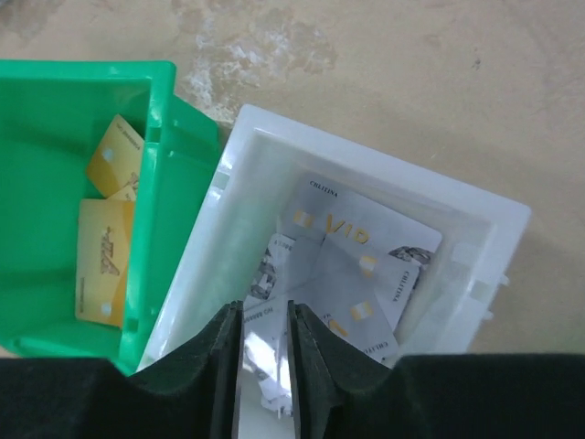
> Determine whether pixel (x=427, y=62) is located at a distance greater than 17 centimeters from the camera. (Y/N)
Y
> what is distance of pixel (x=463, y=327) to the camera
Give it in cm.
Somewhere near 15.2 centimeters.
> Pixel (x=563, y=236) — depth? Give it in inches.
Pixel (x=563, y=236) sits about 8.4 inches away.
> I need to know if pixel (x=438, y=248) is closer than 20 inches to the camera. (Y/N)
Y
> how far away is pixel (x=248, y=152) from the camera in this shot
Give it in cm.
About 17.1 centimeters.
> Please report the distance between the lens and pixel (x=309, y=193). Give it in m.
0.241 meters.
